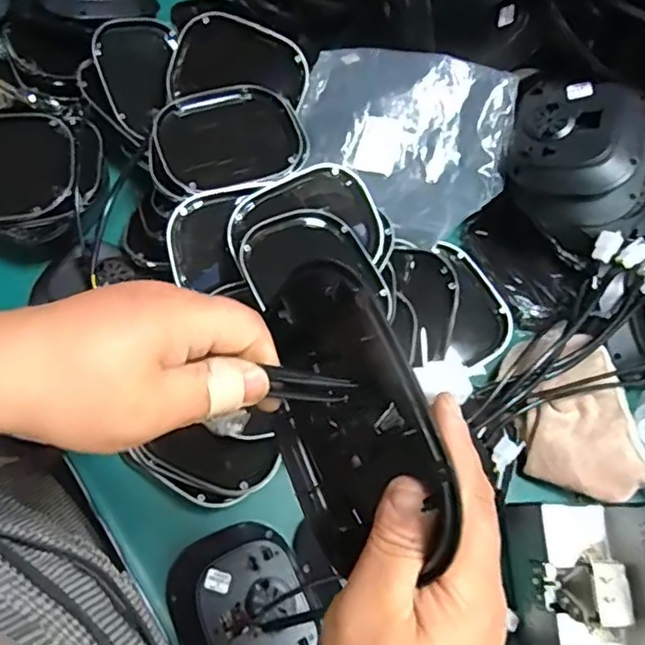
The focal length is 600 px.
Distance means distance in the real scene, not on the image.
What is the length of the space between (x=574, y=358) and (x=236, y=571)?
367 mm

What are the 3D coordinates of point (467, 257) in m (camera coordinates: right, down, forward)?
(0.156, -0.072, 0.684)

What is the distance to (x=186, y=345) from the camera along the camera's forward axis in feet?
0.817

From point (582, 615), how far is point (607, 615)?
0.017 meters

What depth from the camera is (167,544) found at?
57.6 centimetres

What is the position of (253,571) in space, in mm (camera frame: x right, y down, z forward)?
(-63, 217, 538)

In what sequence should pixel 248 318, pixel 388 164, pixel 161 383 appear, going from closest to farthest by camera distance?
pixel 161 383, pixel 248 318, pixel 388 164

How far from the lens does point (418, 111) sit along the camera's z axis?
0.648m

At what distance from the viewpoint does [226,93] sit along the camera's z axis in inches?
24.02

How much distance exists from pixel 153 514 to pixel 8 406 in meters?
0.390

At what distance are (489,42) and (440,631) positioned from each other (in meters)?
0.593

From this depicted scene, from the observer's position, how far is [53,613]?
0.924ft

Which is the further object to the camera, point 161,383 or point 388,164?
point 388,164

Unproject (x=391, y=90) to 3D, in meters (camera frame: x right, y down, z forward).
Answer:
(0.072, -0.251, 0.653)

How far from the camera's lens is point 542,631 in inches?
21.84

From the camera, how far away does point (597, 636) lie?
1.730 feet

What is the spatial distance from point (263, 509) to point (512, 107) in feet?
1.555

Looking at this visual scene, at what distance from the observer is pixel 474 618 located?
239 millimetres

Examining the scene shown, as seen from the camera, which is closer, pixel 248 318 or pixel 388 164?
pixel 248 318

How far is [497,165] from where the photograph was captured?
63.7 cm

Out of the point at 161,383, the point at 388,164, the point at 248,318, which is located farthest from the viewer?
the point at 388,164

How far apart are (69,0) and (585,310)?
2.175 ft

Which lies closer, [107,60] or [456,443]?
[456,443]
